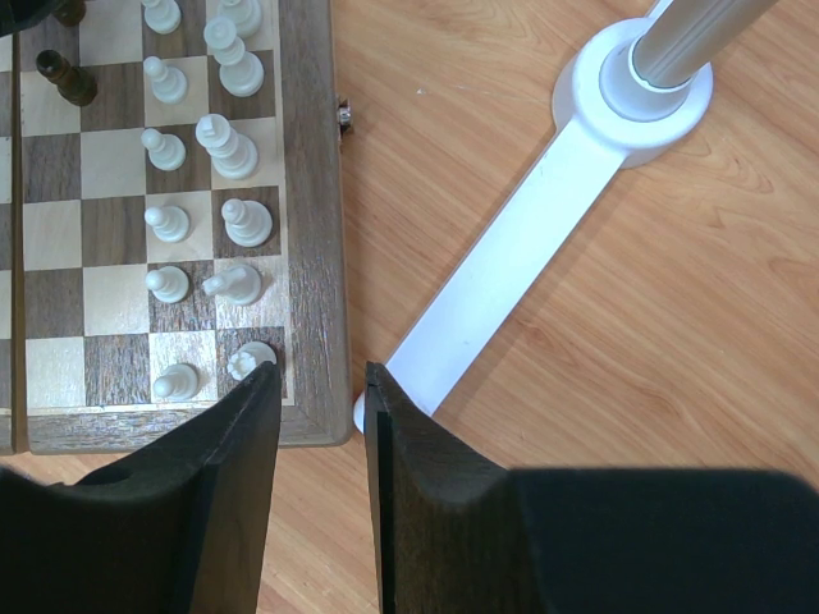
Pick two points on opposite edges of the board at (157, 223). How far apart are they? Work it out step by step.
Physical span ≈ 14.4 cm
Edge pixels: (23, 227), (341, 218)
Span in pixels = sqrt((341 - 23)^2 + (227 - 218)^2) = 318 px
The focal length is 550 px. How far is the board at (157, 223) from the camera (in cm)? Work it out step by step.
Depth = focal length * physical span / span in pixels = 550 * 14.4 / 318 = 24.9 cm
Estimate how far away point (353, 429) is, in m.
0.237
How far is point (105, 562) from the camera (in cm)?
4.9
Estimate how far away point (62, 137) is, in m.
0.248
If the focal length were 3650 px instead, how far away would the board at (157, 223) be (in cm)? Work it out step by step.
Depth = focal length * physical span / span in pixels = 3650 * 14.4 / 318 = 165.3 cm
